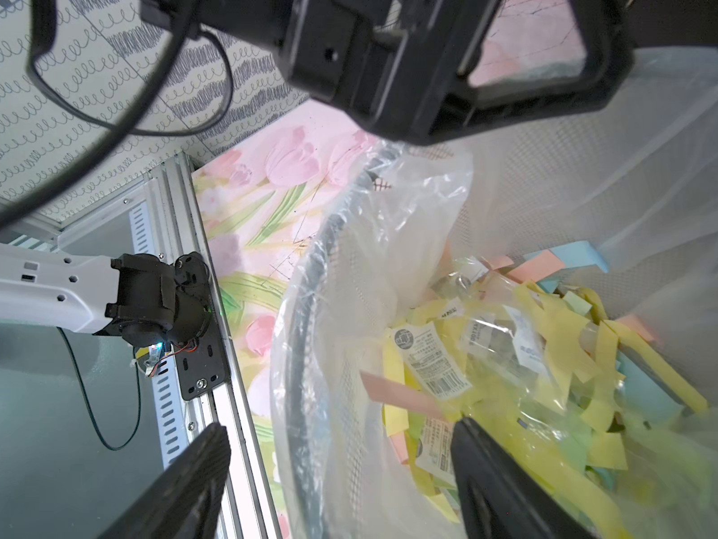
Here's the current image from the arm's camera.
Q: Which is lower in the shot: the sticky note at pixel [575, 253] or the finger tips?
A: the finger tips
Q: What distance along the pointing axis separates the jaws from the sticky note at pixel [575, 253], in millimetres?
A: about 142 millimetres
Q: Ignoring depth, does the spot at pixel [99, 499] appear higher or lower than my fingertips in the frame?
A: lower
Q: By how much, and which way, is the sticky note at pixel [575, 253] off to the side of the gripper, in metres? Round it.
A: right 0.18 metres
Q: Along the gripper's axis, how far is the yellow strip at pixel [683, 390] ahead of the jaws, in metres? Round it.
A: about 0.07 metres
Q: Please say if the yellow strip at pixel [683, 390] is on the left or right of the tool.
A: right
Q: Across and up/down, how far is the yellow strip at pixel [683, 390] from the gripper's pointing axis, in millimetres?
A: right 211 millimetres and down 59 millimetres
